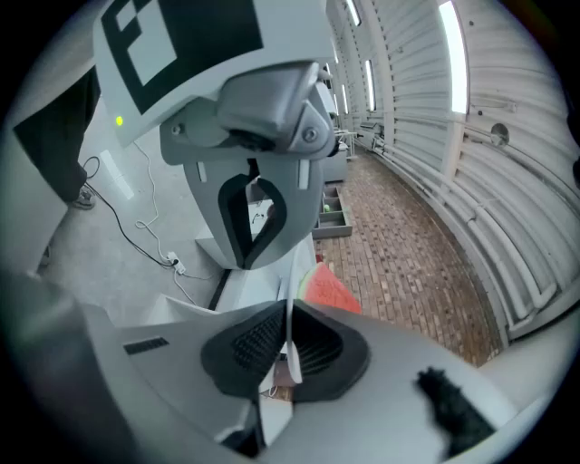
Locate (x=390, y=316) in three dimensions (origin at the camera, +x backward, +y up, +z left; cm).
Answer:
(-68.1, -54.7, -64.1)

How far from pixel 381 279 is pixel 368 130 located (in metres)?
4.57

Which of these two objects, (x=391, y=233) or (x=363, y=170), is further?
(x=363, y=170)

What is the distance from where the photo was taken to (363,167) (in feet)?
8.61

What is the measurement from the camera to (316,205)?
89 millimetres

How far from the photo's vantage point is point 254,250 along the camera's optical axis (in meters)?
0.11

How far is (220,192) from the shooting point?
0.09 m

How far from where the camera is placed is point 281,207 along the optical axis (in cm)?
9.4

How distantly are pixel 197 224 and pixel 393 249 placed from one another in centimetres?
169.7

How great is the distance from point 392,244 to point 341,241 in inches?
19.17

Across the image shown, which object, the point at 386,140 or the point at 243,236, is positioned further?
the point at 386,140

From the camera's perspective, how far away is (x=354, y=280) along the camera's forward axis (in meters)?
0.95

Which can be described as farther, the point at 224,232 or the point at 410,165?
the point at 410,165

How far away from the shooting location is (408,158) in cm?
157.7

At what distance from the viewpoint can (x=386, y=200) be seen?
5.172ft

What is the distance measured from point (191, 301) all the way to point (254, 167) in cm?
119.6

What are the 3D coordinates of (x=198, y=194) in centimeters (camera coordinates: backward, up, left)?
(-8.9, 2.8, 6.8)

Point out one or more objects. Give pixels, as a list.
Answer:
- plate (293, 288)
- watermelon (329, 291)
